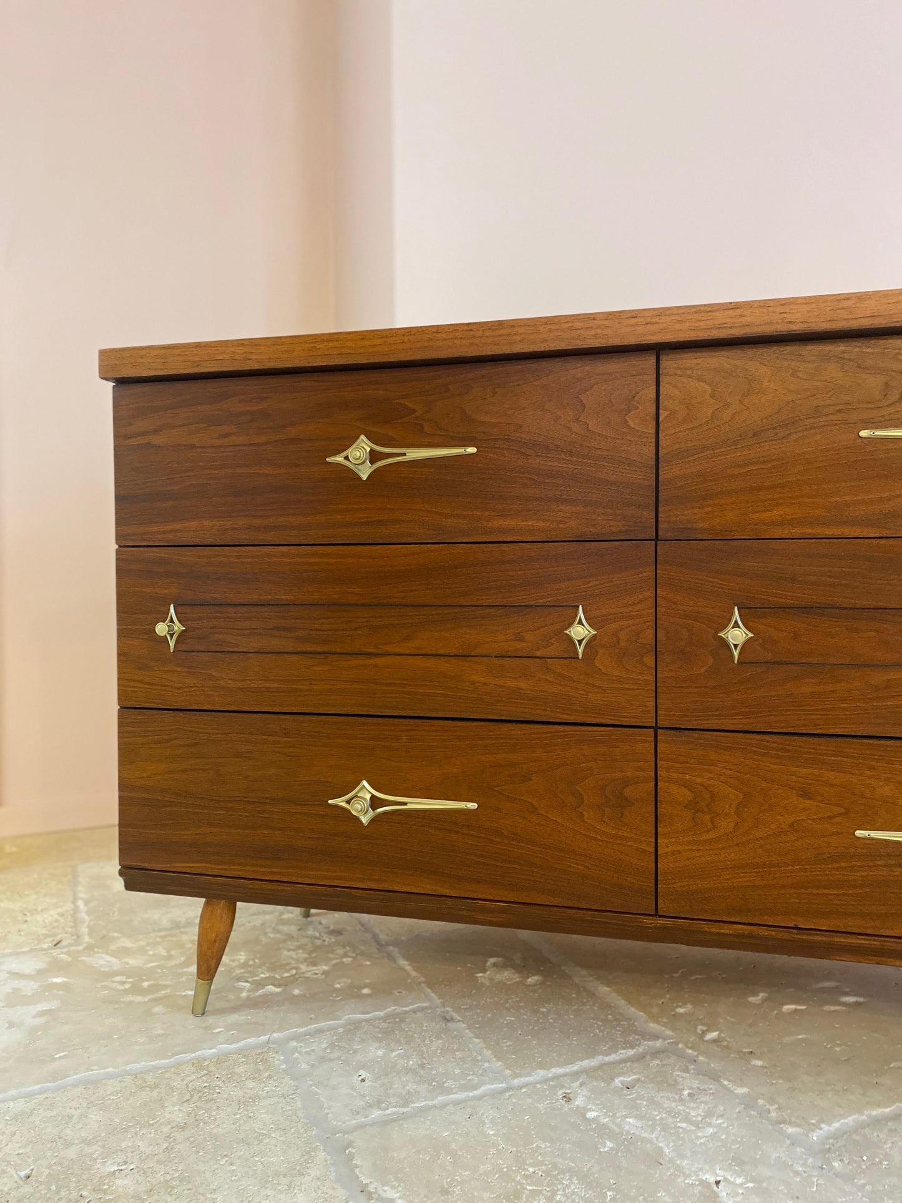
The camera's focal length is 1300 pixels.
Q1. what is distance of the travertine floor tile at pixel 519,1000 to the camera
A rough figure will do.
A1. about 1.65 m

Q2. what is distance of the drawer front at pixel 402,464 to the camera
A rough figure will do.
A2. about 1.48 m

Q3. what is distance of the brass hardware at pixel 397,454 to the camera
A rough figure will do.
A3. about 1.48 m

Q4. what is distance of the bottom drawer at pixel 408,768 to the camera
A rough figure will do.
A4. about 1.49 m

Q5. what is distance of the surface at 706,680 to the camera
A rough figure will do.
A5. about 1.40 m

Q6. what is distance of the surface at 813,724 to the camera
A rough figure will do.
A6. about 1.38 m

